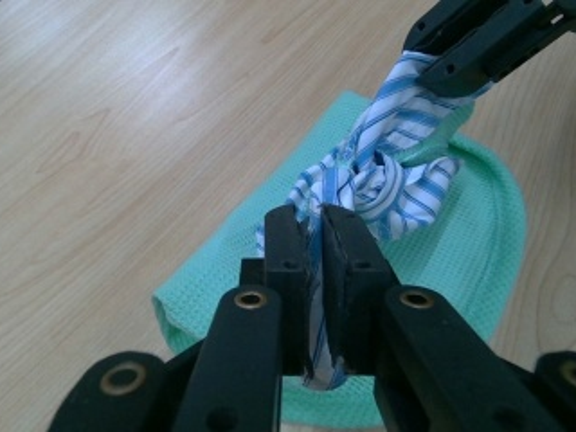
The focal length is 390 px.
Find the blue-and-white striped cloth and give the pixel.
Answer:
(378, 171)

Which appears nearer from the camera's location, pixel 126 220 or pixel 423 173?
pixel 423 173

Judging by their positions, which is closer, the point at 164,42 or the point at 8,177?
the point at 8,177

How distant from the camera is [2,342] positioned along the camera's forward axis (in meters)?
0.177

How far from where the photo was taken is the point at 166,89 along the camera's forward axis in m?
0.262

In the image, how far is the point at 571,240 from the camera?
19.6 cm

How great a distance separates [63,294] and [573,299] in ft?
0.788

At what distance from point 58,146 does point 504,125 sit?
272 mm

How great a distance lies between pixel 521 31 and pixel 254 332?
0.126m

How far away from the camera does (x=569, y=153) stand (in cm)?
22.2

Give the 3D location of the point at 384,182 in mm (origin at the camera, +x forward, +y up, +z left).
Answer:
(142, 12, -34)

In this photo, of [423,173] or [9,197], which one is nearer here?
[423,173]

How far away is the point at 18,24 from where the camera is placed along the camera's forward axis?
30.8 centimetres

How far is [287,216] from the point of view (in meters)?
0.095

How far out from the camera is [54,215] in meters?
0.213

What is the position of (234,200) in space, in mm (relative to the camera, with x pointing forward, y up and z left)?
(215, 8, 30)

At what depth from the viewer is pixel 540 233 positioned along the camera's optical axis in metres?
0.198

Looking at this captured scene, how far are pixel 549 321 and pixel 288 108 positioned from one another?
6.96 inches
